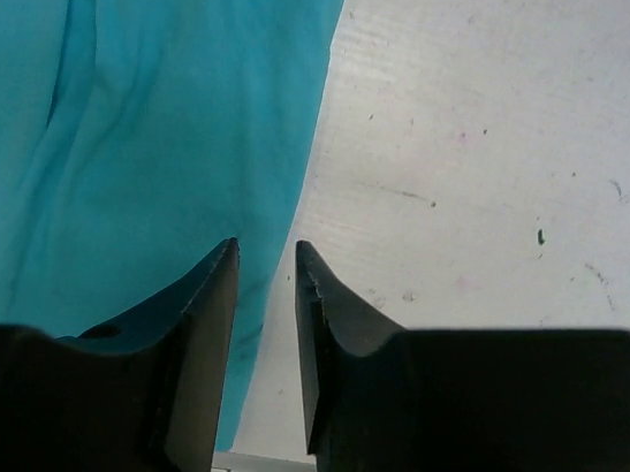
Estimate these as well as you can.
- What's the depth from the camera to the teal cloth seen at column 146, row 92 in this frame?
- approximately 18.2 centimeters
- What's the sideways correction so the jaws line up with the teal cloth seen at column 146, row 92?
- 5.0 centimeters left
